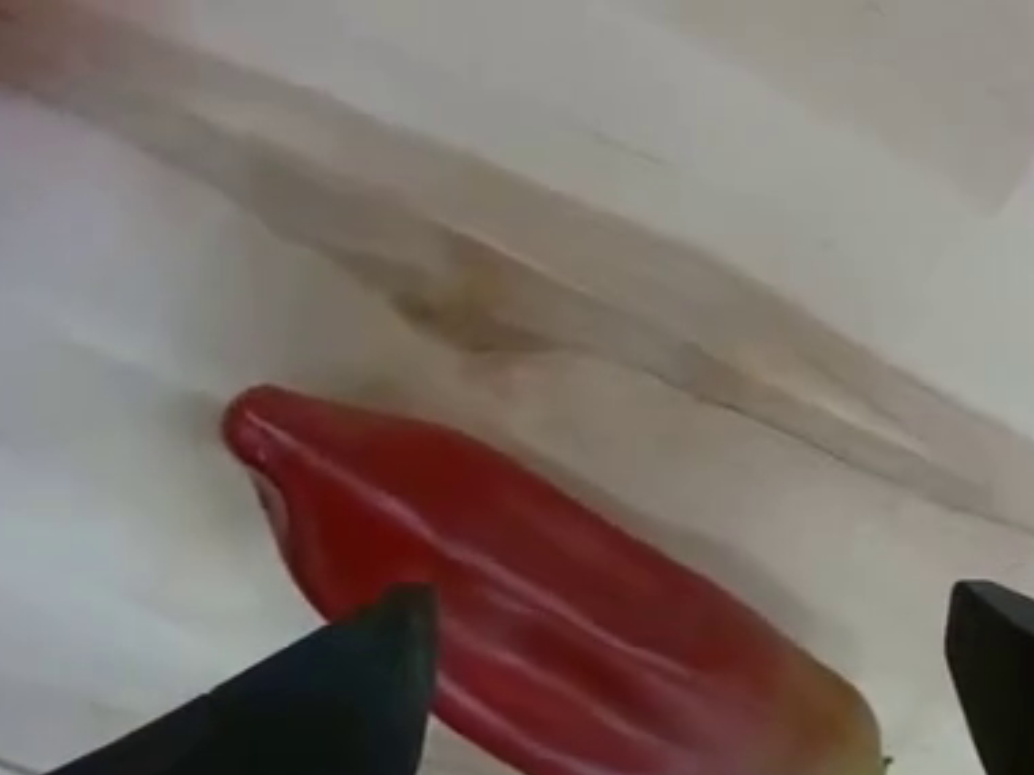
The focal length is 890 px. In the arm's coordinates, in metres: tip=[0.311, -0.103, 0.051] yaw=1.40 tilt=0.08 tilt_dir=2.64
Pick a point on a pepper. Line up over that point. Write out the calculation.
Pepper: at (627, 686)
Where the gripper would land: (679, 488)
Gap right in the picture ≈ -0.010 m
Gap up in the picture ≈ -0.023 m
Picture right, in the arm's axes = (cos(yaw), sin(yaw)) = (cos(1.40), sin(1.40)) = (0.170, 0.985)
Picture up, in the arm's axes = (-sin(yaw), cos(yaw)) = (-0.985, 0.170)
Move = gap right × picture right + gap up × picture up = -0.010 × (0.170, 0.985) + (-0.023) × (-0.985, 0.170) = (0.021, -0.014) m
Target = tip + move = (0.311, -0.103) + (0.021, -0.014) = (0.332, -0.117) m
Distance to move = √(0.021² + (-0.014)²) = 0.025 m
Lined up already (within 0.02 m)? 0.025 ≥ 0.02, so no
